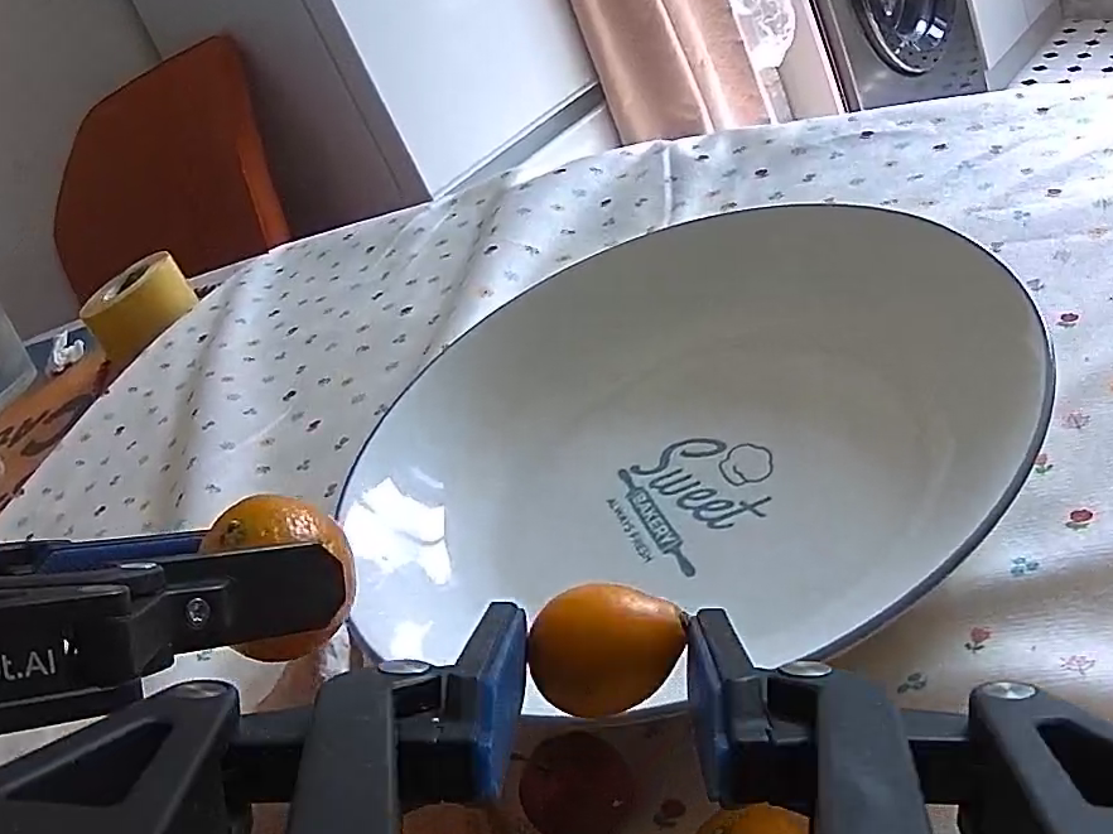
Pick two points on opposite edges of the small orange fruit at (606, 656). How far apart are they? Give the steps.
True span ≈ 2.1 cm
Endpoints: (606, 583), (606, 716)
Apparent span = 716 - 583 = 133 px
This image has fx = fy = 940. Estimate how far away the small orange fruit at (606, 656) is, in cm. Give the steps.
Depth = focal length * true span / apparent span = 940 * 2.1 / 133 = 14.8 cm
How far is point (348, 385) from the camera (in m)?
0.432
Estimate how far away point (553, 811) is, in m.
0.199
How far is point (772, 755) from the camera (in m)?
0.092
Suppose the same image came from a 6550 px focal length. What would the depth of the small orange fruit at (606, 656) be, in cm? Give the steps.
Depth = focal length * true span / apparent span = 6550 * 2.1 / 133 = 103.4 cm
